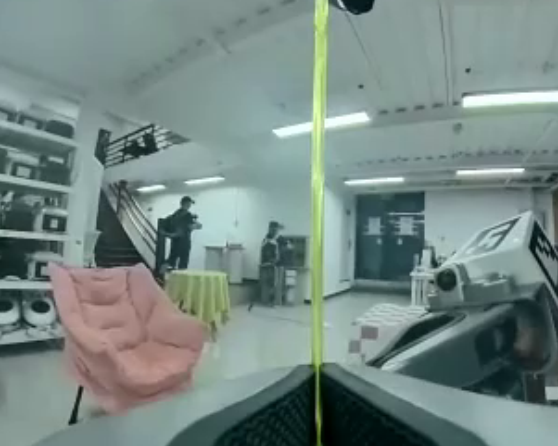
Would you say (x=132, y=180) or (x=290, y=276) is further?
(x=132, y=180)

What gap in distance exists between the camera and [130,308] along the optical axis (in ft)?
5.00

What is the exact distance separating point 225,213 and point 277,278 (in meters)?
1.65

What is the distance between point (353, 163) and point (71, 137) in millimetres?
4628

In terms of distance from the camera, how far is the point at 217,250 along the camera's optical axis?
5.49 meters

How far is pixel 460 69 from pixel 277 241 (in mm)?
3816

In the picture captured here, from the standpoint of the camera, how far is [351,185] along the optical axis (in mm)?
5579

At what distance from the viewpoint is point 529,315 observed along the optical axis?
13.5 cm

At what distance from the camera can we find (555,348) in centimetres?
11.7

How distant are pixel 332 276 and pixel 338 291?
1.288 feet

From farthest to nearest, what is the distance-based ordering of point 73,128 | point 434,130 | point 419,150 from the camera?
point 419,150
point 434,130
point 73,128

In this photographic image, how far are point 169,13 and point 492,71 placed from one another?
3089 mm

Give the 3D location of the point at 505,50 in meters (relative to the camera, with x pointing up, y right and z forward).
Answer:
(1.634, 2.032, 1.863)

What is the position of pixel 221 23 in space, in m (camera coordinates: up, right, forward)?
(1.741, -0.530, 2.150)

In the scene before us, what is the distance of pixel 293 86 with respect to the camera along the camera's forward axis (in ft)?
9.96

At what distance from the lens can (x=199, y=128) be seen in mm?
4249

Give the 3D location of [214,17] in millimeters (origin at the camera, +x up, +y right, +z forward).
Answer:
(1748, -582, 2080)

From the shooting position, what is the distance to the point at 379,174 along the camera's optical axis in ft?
17.02

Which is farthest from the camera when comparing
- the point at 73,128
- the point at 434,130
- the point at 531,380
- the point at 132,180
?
the point at 132,180

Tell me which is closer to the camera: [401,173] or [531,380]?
[531,380]

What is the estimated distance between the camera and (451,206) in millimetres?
5118

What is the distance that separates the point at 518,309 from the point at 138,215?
616.6cm

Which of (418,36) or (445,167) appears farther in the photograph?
(445,167)
